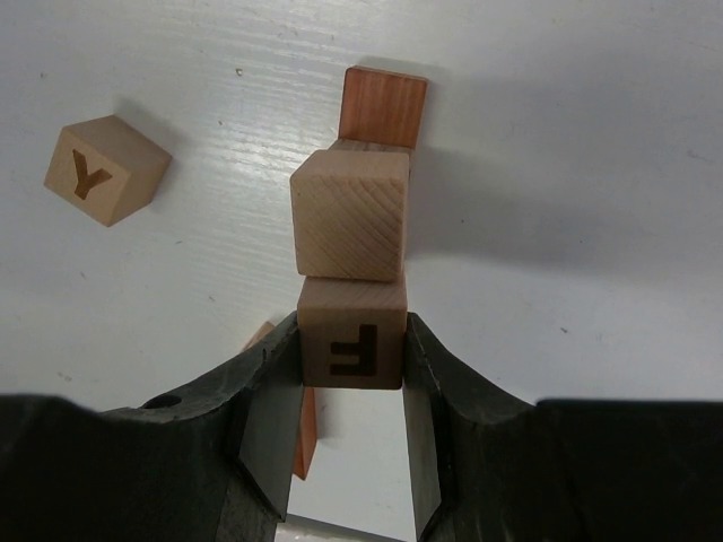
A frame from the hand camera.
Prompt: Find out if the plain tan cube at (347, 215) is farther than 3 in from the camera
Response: Yep

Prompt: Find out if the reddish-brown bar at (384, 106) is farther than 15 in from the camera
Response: Nope

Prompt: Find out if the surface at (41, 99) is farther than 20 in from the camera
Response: Nope

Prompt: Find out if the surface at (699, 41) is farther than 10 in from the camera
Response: Nope

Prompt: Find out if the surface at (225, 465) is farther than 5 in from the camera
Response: Nope

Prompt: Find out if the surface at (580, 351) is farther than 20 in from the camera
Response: Nope

